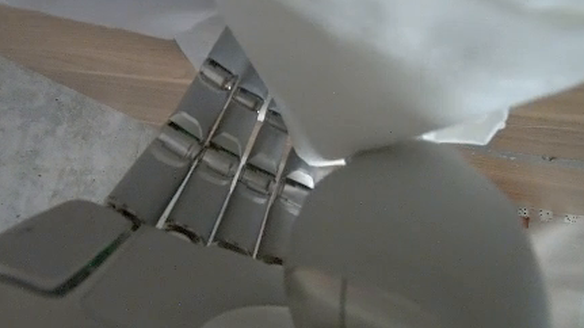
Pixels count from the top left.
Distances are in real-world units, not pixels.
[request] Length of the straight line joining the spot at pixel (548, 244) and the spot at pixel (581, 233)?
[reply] Approximately 0.041 m.
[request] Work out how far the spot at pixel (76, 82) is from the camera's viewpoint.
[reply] Approximately 0.289 m.
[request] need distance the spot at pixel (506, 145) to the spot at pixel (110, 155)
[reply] Approximately 0.436 m.
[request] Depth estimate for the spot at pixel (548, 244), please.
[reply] Approximately 0.483 m.
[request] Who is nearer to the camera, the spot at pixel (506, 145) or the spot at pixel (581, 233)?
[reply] The spot at pixel (506, 145).
